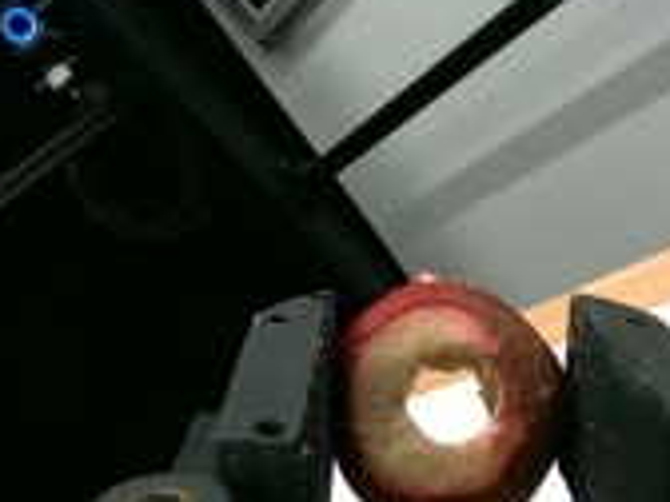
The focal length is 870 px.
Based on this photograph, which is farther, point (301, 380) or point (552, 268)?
point (552, 268)

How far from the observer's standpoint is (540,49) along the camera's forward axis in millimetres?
1440

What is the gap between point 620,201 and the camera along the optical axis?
4.946 feet

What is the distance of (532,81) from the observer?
1475 millimetres

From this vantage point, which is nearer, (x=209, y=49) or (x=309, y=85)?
(x=209, y=49)

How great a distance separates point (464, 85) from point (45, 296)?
0.779 metres

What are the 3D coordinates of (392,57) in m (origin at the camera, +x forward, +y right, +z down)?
(1.546, 0.104, -0.336)

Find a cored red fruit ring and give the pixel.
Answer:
(452,400)

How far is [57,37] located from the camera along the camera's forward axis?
1.439 m

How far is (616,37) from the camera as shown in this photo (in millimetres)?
1376

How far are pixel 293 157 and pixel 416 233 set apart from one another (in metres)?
0.370

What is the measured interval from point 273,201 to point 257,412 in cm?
136.0

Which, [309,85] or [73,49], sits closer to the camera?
[73,49]

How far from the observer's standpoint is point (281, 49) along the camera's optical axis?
5.367 feet

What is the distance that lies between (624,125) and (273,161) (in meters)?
0.585

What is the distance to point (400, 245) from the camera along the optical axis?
1.762m

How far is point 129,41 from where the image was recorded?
135.9cm

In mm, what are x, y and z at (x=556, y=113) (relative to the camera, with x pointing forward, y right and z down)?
(1481, 379, -233)
